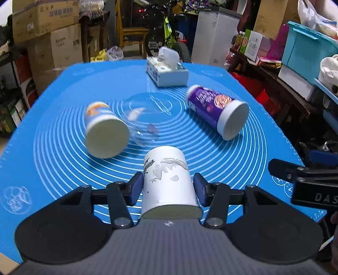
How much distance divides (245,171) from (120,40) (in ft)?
6.640

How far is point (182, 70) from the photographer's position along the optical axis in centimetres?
40.2

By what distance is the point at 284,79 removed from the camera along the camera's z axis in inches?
25.89

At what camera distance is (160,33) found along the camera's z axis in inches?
50.54

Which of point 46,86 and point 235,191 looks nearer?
point 235,191

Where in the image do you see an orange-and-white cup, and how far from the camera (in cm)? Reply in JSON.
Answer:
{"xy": [104, 129], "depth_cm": 20.0}

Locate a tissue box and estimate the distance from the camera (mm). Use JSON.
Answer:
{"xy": [167, 71], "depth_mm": 385}

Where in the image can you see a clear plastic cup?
(143, 118)

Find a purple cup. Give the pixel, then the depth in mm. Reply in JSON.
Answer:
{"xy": [217, 111], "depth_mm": 262}

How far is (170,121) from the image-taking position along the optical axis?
0.314 meters

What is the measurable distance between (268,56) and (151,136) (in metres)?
0.950

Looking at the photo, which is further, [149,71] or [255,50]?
[255,50]

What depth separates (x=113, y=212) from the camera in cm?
6.6

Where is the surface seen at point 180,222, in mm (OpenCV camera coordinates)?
(5, 36, 60)

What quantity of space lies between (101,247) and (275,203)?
0.086 metres

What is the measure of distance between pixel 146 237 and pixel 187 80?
0.432 meters

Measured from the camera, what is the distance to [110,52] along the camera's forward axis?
5.074 ft

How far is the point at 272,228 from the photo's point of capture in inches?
1.84

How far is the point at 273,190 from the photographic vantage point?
0.218 m

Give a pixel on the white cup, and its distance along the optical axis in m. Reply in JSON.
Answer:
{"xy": [169, 184], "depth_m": 0.116}

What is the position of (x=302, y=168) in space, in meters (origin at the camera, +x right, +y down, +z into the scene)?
(0.114, 0.026, 0.098)

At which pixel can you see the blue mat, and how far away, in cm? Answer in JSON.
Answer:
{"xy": [53, 160], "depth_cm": 21.0}

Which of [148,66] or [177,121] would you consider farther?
[148,66]
